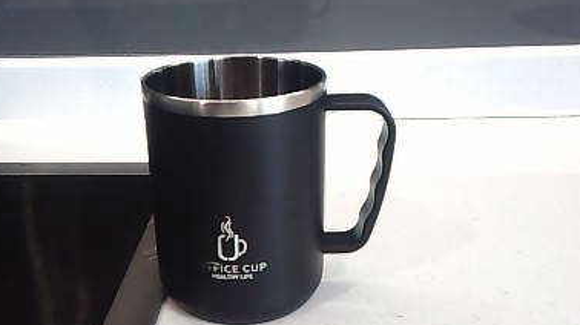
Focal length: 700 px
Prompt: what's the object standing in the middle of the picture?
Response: it's a black mug with a shiny metal rim.

Prompt: What is the distance between the camera and the mug at (237, 193)?
Response: 0.296 m.

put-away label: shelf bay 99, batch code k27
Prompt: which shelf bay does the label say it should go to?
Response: it should go to shelf bay 99.

Prompt: Quick check: the mug at (237, 193) wider than 0.05 m?
Response: Yes.

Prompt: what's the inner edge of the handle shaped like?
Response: it's wavy, with bumps like finger grips.

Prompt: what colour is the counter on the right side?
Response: white

